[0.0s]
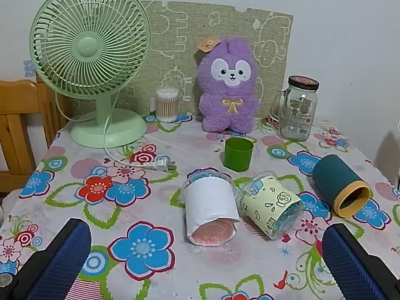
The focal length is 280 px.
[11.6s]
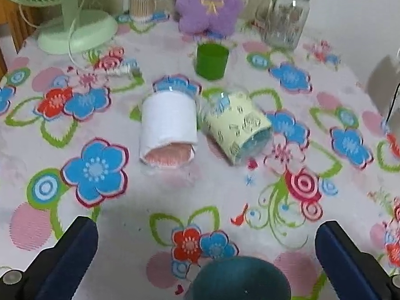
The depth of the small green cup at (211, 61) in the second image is 43 cm.
